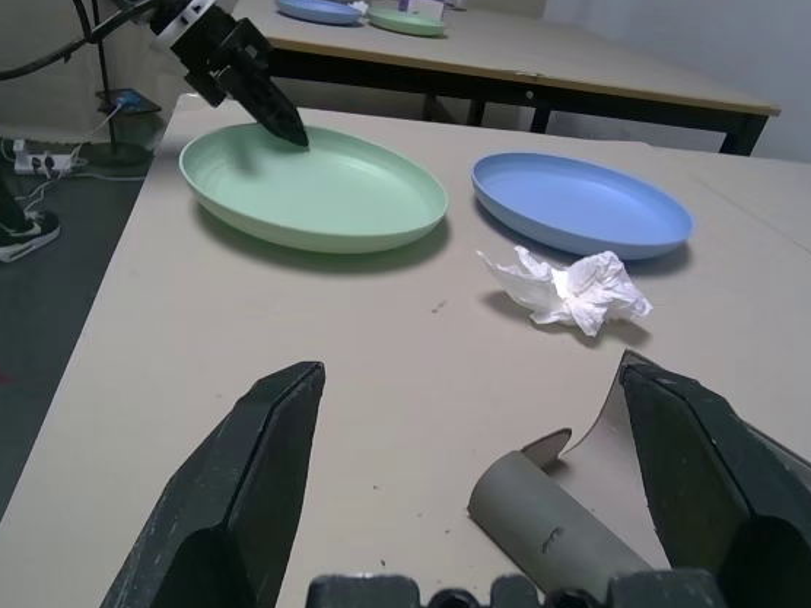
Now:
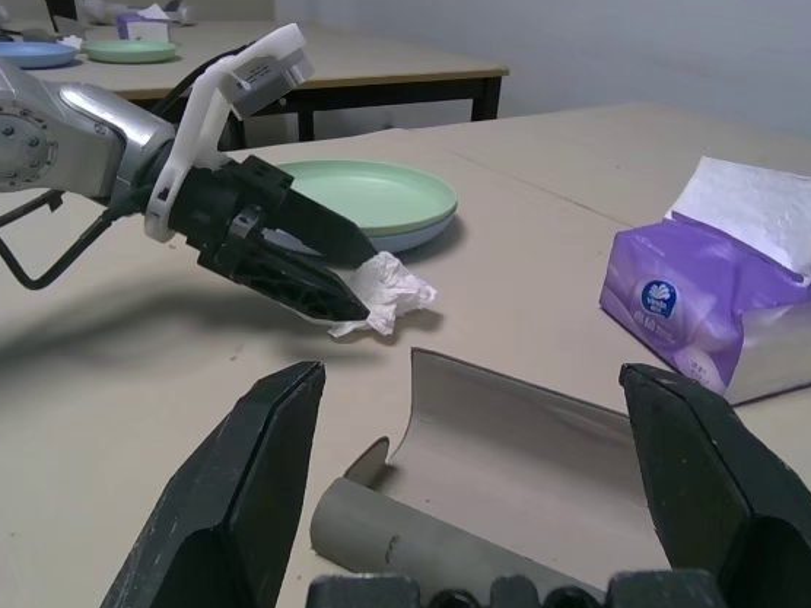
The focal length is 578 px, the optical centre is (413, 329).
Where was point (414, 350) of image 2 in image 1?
[627, 352]
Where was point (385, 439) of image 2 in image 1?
[568, 431]
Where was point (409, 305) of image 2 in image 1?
[619, 313]
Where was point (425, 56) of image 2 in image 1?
[688, 79]
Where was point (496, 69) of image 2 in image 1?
[765, 107]
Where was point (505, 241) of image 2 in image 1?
[737, 282]
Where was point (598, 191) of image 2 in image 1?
out of view
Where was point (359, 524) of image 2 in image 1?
[525, 501]
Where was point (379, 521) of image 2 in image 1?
[547, 505]
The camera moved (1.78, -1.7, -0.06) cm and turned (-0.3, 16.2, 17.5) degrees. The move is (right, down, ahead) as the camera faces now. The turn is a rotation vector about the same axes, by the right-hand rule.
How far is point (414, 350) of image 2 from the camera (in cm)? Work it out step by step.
Match in image 1: (627, 352)
Lens distortion: small
Without the rotation = (627, 352) rotated by (0.3, -16.2, -17.5) degrees = (454, 310)
Disparity in x = 454 − 414 = 40 px
Pixels from centre = 454 − 413 = 41 px
Depth = (focal length × move right − pixels from centre × move ahead) ÷ disparity = (578 × 1.78 − 41 × (-0.06)) ÷ 40 = (1028.84 − (-2.46)) ÷ 40 = 1031.3 ÷ 40 = 25.8 cm
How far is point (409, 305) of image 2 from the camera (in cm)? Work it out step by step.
Match in image 1: (619, 313)
Lens distortion: small
Without the rotation = (619, 313) rotated by (0.3, -16.2, -17.5) degrees = (436, 277)
Disparity in y = 277 − 305 = -28 px
Pixels from centre = 277 − 329 = -52 px
Depth = (focal length × move down − pixels from centre × move ahead) ÷ disparity = (578 × (-1.7) − (-52) × (-0.06)) ÷ (-28) = (-982.6 − 3.12) ÷ (-28) = -985.72 ÷ (-28) = 35.2 cm
